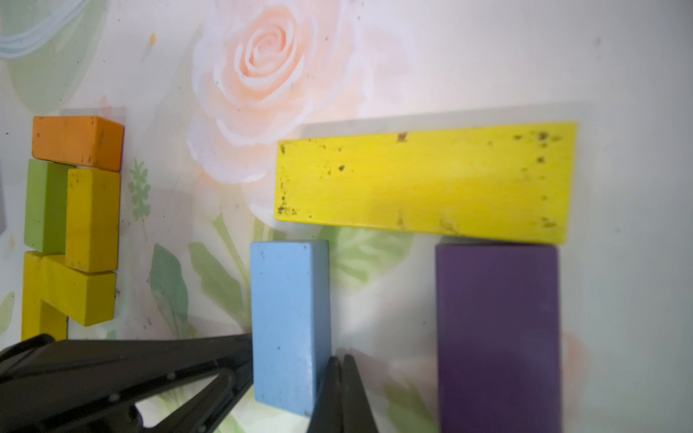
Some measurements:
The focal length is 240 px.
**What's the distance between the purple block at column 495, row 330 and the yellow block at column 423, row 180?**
4.3 centimetres

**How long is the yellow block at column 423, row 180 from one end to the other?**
8.8 centimetres

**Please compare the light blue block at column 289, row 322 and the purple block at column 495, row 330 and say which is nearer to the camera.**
The purple block

